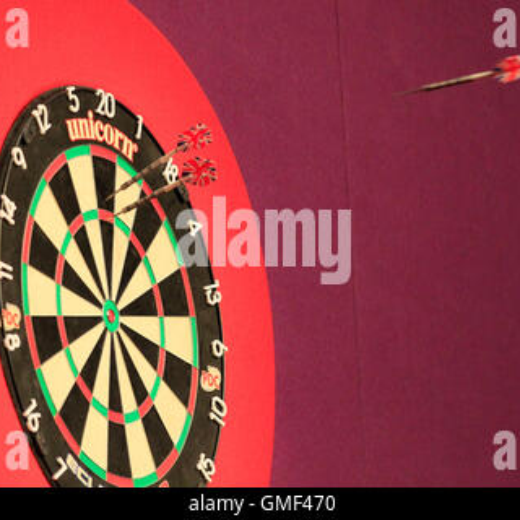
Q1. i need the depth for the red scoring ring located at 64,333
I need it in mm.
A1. 1509 mm

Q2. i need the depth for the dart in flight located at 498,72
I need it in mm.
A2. 1603 mm

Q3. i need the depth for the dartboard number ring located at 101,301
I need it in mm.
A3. 1570 mm

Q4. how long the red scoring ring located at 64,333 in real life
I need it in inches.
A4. 13.0 in

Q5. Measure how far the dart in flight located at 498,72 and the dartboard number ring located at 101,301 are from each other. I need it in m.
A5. 0.458 m

